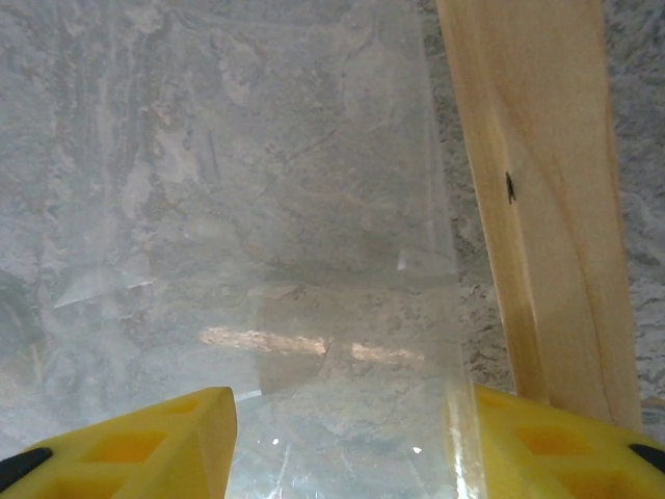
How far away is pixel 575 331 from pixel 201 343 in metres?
0.10

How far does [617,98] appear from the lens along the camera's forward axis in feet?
0.23

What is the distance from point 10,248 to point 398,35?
0.438 feet

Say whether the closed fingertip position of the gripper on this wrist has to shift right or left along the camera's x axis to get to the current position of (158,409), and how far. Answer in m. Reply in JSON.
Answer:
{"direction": "left", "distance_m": 0.035}

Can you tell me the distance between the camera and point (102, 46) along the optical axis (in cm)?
9.4

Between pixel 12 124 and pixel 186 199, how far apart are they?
55 millimetres

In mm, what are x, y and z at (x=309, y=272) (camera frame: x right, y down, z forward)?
(-6, 6, 101)

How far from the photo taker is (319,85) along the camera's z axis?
0.275 feet

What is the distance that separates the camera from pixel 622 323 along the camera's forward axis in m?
0.08

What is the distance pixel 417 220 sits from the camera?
0.09 m

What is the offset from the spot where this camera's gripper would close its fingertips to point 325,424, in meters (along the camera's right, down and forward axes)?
(-0.003, 0.015, 0.024)

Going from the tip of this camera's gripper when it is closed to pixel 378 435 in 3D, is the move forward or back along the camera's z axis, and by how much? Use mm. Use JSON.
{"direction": "forward", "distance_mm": 20}

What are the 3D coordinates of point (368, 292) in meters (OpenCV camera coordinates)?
(0.008, 0.010, 0.098)

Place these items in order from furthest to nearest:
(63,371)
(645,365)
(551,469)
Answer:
(63,371)
(645,365)
(551,469)

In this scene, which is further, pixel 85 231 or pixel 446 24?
pixel 85 231

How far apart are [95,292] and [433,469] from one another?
4.47 inches

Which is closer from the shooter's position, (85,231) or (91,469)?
(91,469)

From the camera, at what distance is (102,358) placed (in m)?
0.14

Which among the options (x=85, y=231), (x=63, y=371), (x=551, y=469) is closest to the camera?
(x=551, y=469)

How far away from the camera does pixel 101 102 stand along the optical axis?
0.327ft

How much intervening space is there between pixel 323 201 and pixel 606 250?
5.8cm

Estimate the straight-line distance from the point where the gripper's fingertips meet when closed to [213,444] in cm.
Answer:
2.8

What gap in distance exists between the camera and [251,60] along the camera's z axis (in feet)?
0.28

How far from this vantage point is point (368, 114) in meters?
0.08

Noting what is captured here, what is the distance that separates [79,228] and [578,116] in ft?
0.42

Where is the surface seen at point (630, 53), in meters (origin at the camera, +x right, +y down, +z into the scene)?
(0.050, -0.033, 0.068)

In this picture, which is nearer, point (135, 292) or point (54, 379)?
point (135, 292)
